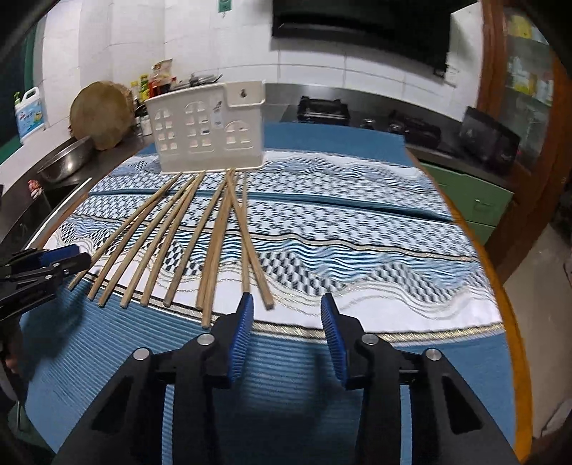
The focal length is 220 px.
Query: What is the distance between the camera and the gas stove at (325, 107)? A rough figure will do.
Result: roughly 0.74 metres
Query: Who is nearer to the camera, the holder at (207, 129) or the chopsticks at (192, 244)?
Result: the chopsticks
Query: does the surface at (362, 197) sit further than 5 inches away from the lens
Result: yes
